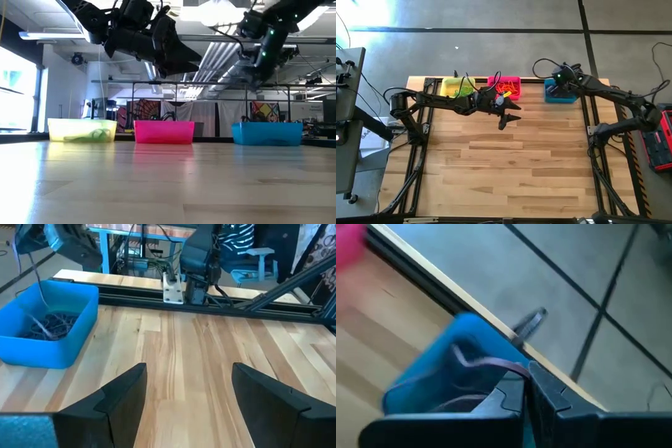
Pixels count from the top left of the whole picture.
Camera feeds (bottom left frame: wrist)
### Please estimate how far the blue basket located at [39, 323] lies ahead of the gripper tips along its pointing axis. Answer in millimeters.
275 mm.

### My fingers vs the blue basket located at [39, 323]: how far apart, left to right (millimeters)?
Left 272 mm.

